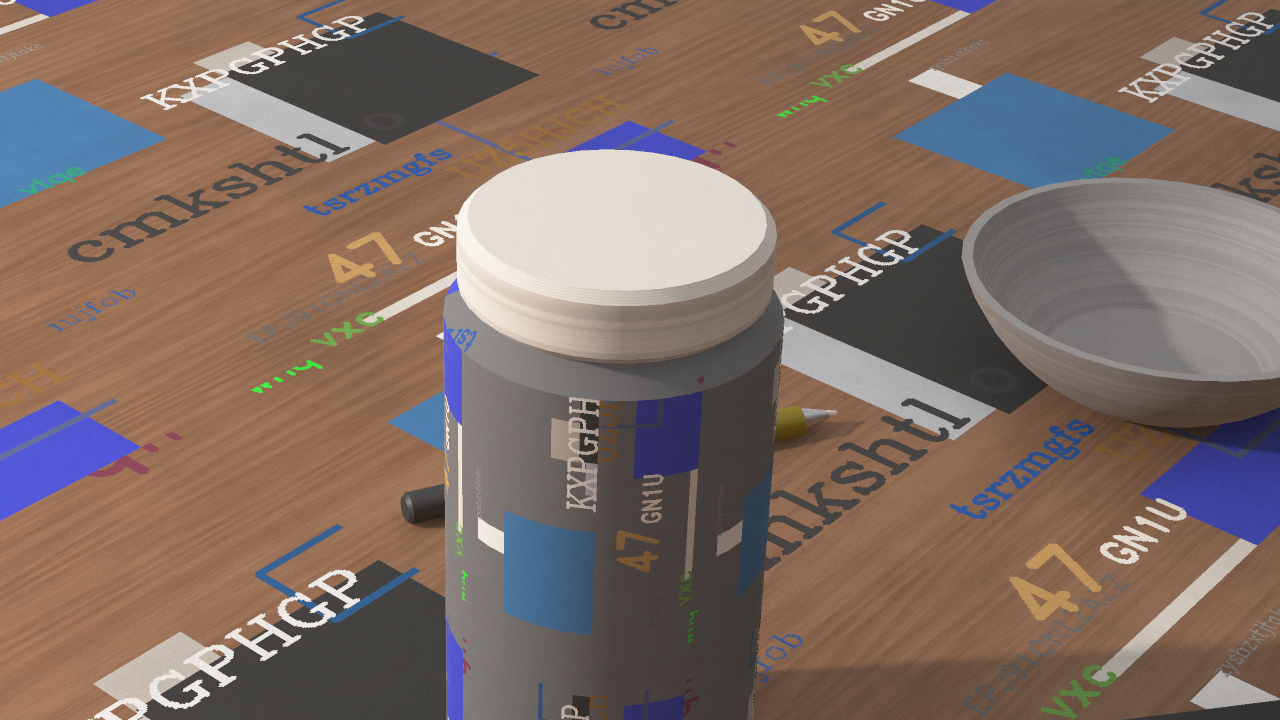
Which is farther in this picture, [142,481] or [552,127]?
[552,127]

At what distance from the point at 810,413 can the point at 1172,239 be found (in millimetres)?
136

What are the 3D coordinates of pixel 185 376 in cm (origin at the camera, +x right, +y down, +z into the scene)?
(-12.3, 0.4, 63.7)

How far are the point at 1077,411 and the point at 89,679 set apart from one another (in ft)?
0.895

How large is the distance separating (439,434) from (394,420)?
14 mm

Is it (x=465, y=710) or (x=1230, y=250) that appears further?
(x=1230, y=250)

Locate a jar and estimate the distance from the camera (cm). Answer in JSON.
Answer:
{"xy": [608, 441], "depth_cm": 42.1}

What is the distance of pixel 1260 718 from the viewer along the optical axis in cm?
51.7

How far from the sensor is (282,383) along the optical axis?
635mm

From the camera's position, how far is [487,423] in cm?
43.0

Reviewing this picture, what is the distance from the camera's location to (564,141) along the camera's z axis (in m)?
0.768

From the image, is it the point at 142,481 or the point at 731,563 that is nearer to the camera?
the point at 731,563

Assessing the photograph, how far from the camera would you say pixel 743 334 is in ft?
1.411

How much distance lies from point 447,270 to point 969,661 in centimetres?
22.1

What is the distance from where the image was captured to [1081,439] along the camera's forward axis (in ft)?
2.054

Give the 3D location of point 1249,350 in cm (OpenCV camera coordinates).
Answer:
(17.2, -0.3, 66.1)

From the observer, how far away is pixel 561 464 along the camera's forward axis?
42.5cm

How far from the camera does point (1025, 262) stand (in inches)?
26.44
